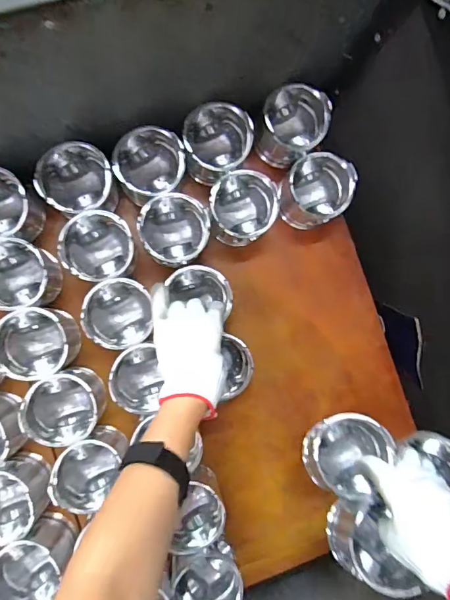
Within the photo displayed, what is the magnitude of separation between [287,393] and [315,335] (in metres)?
0.099

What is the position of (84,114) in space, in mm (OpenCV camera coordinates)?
(-174, -230, 513)

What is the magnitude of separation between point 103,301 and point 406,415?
1.603 feet

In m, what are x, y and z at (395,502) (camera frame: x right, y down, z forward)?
(0.175, 0.208, 0.425)

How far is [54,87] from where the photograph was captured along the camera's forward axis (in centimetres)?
43.2

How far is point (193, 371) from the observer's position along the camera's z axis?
0.470m

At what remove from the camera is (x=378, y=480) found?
0.443 meters

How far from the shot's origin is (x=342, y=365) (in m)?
0.633

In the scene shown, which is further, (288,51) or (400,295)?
(400,295)

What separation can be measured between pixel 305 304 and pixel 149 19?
1.362 feet

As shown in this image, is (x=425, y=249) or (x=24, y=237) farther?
(x=425, y=249)

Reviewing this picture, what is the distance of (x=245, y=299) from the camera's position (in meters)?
0.644

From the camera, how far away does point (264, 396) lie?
2.087ft

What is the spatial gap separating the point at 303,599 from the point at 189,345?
42.1 cm

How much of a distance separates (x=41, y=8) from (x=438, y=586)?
22.98 inches

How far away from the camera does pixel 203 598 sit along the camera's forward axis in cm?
56.4

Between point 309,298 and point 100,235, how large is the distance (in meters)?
0.320

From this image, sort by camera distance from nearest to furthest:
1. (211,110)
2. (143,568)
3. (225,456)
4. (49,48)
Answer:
(143,568), (49,48), (211,110), (225,456)

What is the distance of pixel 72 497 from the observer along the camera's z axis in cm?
53.8

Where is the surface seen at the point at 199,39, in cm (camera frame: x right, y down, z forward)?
(-2.7, -28.0, 44.6)

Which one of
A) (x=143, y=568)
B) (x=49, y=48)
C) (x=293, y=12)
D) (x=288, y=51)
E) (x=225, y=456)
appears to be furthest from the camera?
(x=225, y=456)

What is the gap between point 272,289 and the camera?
2.103 ft

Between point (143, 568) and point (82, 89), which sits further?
point (82, 89)
